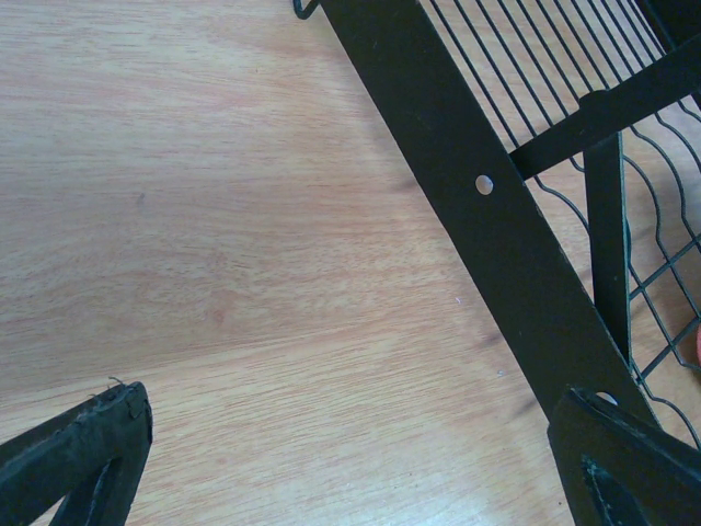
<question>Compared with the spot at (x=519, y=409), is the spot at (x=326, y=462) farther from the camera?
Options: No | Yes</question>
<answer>No</answer>
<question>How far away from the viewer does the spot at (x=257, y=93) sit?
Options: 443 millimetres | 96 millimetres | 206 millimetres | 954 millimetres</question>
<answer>206 millimetres</answer>
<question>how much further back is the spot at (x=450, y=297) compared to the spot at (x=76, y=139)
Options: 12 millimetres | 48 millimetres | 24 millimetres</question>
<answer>48 millimetres</answer>
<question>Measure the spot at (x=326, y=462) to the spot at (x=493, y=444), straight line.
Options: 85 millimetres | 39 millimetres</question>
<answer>85 millimetres</answer>
